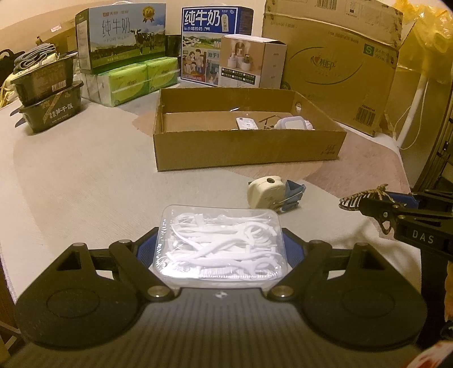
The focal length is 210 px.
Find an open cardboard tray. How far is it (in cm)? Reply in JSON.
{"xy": [249, 150], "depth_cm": 31.8}
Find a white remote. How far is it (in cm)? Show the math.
Position in the image: (246, 124)
Opposite edges: (236, 123), (256, 124)
Size in the image = sqrt((256 - 236)^2 + (124 - 123)^2) = 20 px
Real size: about 4.2 cm
Distance = focal length * real size / size in the image = 210 * 4.2 / 20 = 44.1 cm
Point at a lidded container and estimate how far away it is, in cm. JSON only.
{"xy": [292, 123], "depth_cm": 35.1}
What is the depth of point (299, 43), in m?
0.471
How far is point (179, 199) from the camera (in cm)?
27.4
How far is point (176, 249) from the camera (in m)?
0.121
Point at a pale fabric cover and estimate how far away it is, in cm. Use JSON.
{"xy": [85, 184], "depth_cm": 27.7}
